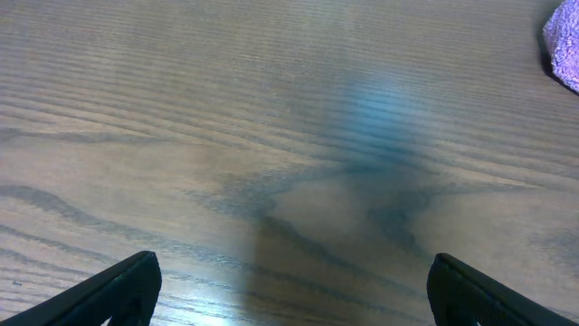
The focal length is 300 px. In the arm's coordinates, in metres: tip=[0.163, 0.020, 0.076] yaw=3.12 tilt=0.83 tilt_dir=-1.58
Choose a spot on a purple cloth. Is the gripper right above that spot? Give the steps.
Purple cloth: pixel (562, 26)
Where the gripper would land: (291, 273)
Gap right in the image: about 0.219 m
Gap up in the image: about 0.189 m
Image right, in the arm's axes = (cos(yaw), sin(yaw)) = (cos(3.12), sin(3.12)) = (-1.000, 0.022)
Image up, in the arm's axes = (-sin(yaw), cos(yaw)) = (-0.022, -1.000)
Move = gap right * image right + gap up * image up = 0.219 * (-1.000, 0.022) + 0.189 * (-0.022, -1.000) = (-0.223, -0.184) m
Target = tip + move = (0.163, 0.020) + (-0.223, -0.184) = (-0.060, -0.164) m
Distance to move = sqrt((-0.223)^2 + (-0.184)^2) = 0.289 m
Lined up (within 0.02 m)? 0.289 >= 0.02, so no
